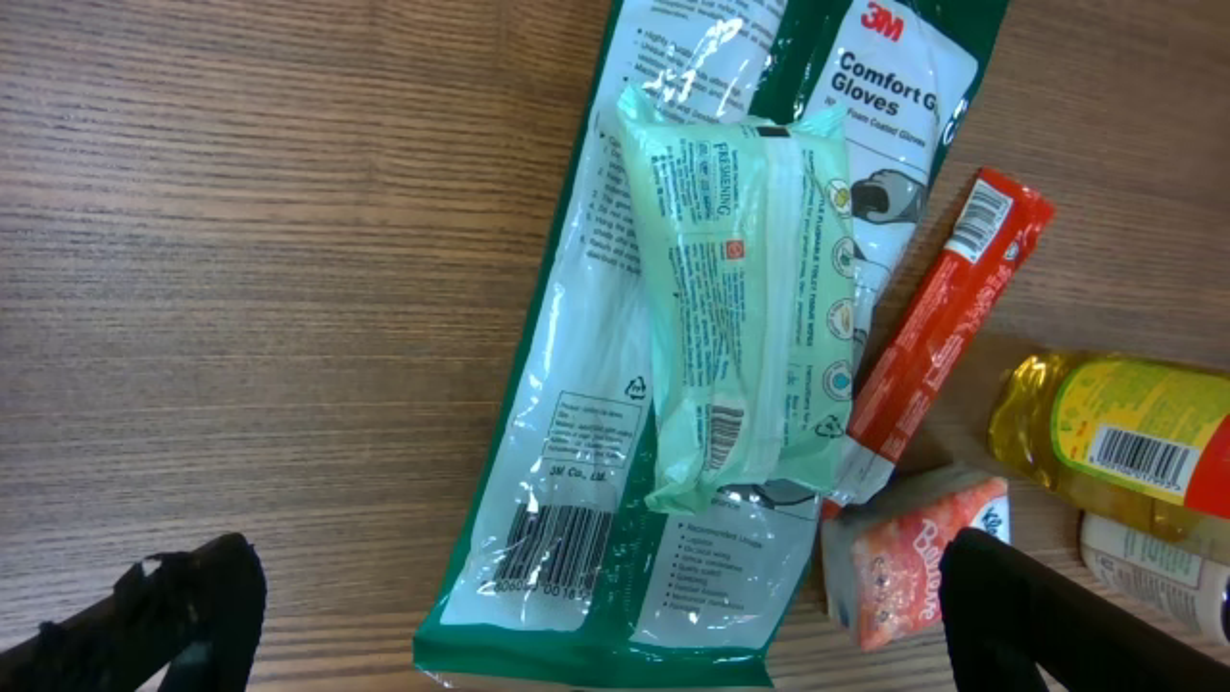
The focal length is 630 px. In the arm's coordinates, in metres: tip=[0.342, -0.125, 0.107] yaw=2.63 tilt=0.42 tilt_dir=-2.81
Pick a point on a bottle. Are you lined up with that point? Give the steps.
Bottle: at (1107, 421)
Going straight down, the gripper lands at: (520, 408)
Offset right in the image: about 0.214 m
Offset up in the image: about -0.013 m
Image right, in the arm's axes = (cos(yaw), sin(yaw)) = (cos(2.63), sin(2.63)) = (-0.872, 0.490)
Image up, in the arm's axes = (-sin(yaw), cos(yaw)) = (-0.490, -0.872)
Move = offset right * image right + offset up * image up = 0.214 * (-0.872, 0.490) + (-0.013) * (-0.490, -0.872) = (-0.180, 0.116) m
Target = tip + move = (0.342, -0.125) + (-0.180, 0.116) = (0.162, -0.009) m
Length of the move = sqrt((-0.180)^2 + 0.116^2) = 0.214 m
Lined up (within 0.02 m)? 0.214 >= 0.02, so no
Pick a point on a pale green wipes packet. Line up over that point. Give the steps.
Pale green wipes packet: at (740, 191)
Going straight down, the gripper lands at: (520, 408)
Offset right in the image: about 0.060 m
Offset up in the image: about 0.065 m
Image right, in the arm's axes = (cos(yaw), sin(yaw)) = (cos(2.63), sin(2.63)) = (-0.872, 0.490)
Image up, in the arm's axes = (-sin(yaw), cos(yaw)) = (-0.490, -0.872)
Move = offset right * image right + offset up * image up = 0.060 * (-0.872, 0.490) + 0.065 * (-0.490, -0.872) = (-0.084, -0.027) m
Target = tip + move = (0.342, -0.125) + (-0.084, -0.027) = (0.258, -0.152) m
Length of the move = sqrt((-0.084)^2 + (-0.027)^2) = 0.088 m
Already lined up (within 0.02 m)? 0.088 >= 0.02, so no
